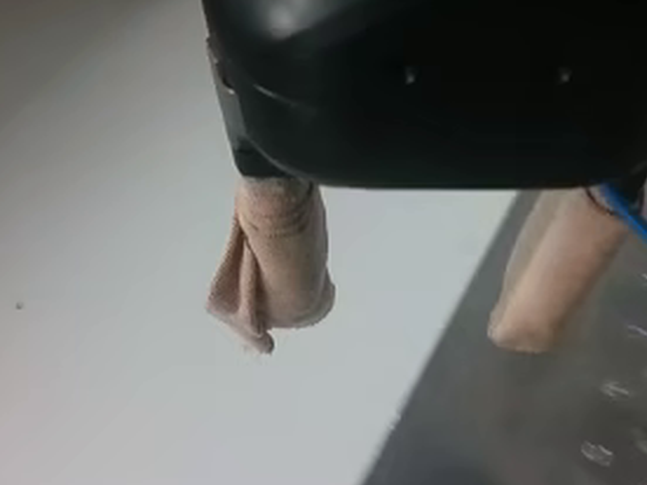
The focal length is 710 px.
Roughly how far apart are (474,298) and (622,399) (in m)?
0.050

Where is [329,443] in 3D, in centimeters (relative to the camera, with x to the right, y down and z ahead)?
(0.2, 5.2, 18.2)

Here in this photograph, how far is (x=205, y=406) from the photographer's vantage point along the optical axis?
7.74 inches

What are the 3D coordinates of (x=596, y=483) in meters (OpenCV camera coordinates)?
(0.064, 0.056, 0.161)

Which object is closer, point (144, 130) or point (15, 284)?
point (15, 284)

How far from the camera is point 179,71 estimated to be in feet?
1.088

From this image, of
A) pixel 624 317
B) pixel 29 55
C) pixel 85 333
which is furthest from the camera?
pixel 29 55

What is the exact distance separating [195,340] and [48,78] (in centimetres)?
19.0

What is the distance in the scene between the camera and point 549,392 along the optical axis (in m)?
0.180

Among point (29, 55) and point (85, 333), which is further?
point (29, 55)

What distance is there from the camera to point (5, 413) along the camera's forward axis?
0.677 feet

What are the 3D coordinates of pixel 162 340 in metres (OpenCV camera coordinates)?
(-0.047, 0.029, 0.216)

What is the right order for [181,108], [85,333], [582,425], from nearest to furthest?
[582,425]
[85,333]
[181,108]

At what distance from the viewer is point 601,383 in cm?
18.0

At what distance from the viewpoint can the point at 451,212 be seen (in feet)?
0.776

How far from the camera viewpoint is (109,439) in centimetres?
19.4

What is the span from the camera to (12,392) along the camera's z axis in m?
0.212

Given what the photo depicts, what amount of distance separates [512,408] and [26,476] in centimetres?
12.6

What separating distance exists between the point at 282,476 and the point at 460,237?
0.095 meters

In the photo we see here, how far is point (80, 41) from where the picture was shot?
36.8 cm

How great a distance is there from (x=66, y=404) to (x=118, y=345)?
22 millimetres
